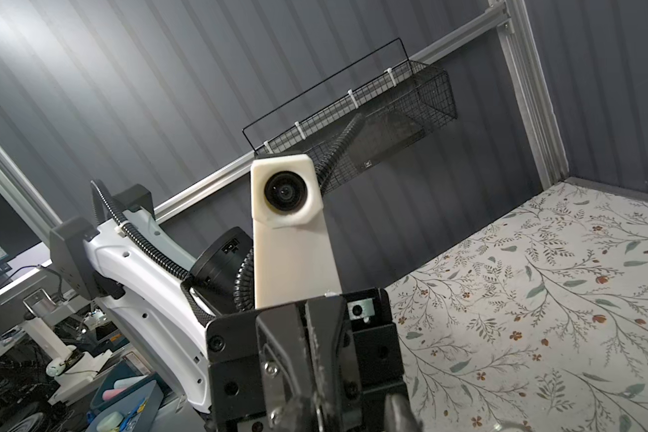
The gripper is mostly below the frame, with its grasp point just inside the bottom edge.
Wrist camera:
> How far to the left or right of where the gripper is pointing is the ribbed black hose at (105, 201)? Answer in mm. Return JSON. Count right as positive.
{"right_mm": -263}
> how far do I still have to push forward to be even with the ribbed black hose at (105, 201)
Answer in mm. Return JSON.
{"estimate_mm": 279}
